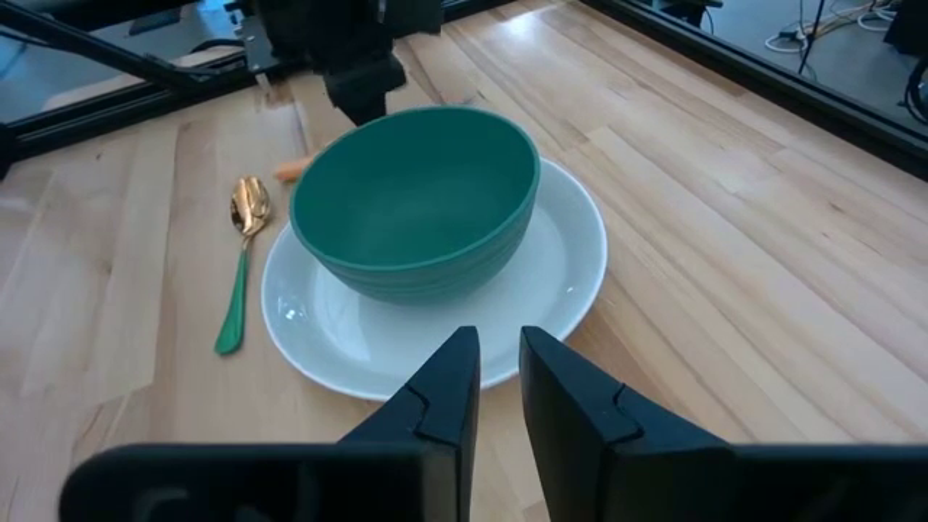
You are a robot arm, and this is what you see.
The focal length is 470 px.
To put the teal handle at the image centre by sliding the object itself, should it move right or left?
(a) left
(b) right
b
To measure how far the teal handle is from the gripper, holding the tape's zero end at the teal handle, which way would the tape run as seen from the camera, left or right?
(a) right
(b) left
a
